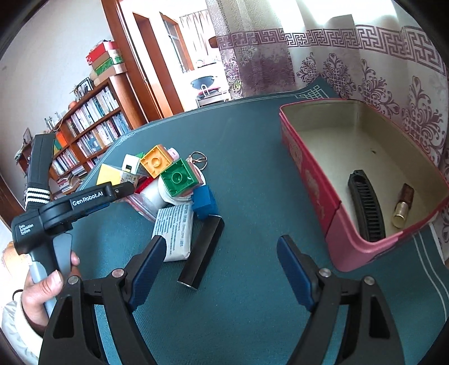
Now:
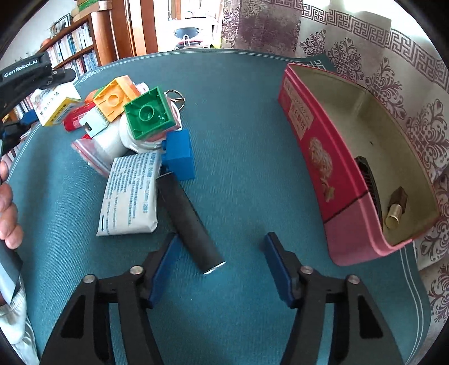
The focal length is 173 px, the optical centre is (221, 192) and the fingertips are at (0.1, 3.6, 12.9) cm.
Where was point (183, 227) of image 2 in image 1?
[210, 254]
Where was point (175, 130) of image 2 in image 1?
[200, 185]
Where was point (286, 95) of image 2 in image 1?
[285, 136]
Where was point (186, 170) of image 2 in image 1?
[209, 213]
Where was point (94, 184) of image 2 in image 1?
[144, 228]
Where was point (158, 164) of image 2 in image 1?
[190, 213]
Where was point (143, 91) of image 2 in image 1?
[173, 155]
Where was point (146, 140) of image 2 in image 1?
[180, 196]
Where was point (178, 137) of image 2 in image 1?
[202, 190]
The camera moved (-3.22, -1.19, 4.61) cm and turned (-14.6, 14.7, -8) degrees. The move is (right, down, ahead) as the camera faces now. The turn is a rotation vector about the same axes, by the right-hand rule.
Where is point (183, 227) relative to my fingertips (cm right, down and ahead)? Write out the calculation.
Match in image 1: (210, 254)
Lens distortion: too large to triangulate
Depth by eye ~ 11.8 cm
Right of the camera ~ -2.7 cm
Down from the camera ~ 2.5 cm
From the fingertips = (right, down, depth) - fingertips = (-2.7, 2.5, 11.8) - (0.1, 3.6, 12.9) = (-2.8, -1.1, -1.1) cm
Would closing now pinch that exact spot? maybe
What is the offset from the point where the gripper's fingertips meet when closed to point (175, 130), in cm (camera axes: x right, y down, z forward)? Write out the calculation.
Match in image 1: (200, 185)
Lens distortion: too large to triangulate
Depth by eye ~ 14.3 cm
Right of the camera ~ -4.1 cm
Down from the camera ~ -5.5 cm
From the fingertips = (right, down, depth) - fingertips = (-4.1, -5.5, 14.3) - (0.1, 3.6, 12.9) = (-4.2, -9.1, 1.4) cm
Would closing now pinch that exact spot? no
